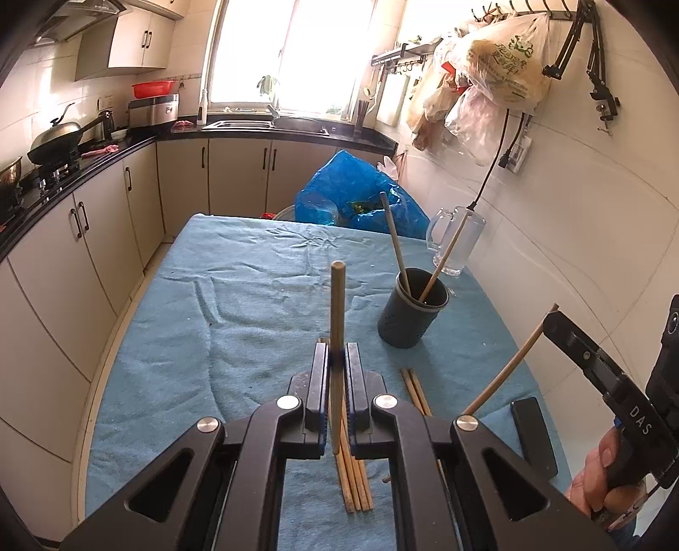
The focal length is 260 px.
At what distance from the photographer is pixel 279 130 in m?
1.24

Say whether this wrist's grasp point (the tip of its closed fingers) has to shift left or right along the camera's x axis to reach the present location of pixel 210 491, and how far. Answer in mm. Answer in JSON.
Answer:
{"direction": "left", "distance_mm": 33}

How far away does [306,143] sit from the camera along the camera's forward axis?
4.211 ft

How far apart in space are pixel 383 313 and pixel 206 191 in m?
1.44

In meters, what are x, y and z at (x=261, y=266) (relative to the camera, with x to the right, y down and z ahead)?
(-0.139, -0.032, 0.465)

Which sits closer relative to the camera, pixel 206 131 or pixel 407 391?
pixel 407 391

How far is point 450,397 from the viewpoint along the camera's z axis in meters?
0.33

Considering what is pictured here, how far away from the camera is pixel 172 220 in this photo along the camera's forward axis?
57.09 inches

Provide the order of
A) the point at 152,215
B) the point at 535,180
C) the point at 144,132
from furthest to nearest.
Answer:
the point at 152,215 > the point at 144,132 > the point at 535,180

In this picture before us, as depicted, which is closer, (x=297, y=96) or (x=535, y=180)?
(x=535, y=180)

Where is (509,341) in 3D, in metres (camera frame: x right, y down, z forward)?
(0.360, 0.120, 0.449)

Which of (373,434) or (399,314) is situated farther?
(399,314)

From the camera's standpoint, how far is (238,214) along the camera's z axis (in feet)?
4.96

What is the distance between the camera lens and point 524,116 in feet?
1.53

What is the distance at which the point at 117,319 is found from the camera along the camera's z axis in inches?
38.11

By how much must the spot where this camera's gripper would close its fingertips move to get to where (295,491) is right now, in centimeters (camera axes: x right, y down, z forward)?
(-4.3, 18.0, 7.4)

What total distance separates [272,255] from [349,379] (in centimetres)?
43.3

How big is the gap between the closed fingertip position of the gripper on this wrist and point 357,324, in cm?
28.2

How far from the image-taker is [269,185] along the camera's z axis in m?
1.42

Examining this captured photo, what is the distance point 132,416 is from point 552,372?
771mm

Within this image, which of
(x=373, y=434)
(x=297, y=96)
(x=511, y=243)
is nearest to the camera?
(x=373, y=434)

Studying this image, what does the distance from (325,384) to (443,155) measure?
42.25 inches

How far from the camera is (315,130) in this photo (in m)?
1.39

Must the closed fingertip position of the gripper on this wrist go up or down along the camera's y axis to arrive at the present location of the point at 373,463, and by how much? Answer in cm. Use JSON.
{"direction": "down", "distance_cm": 17.1}

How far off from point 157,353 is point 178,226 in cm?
153.8

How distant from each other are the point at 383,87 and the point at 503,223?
1401mm

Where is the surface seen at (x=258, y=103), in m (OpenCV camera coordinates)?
(-0.596, -1.372, 1.567)
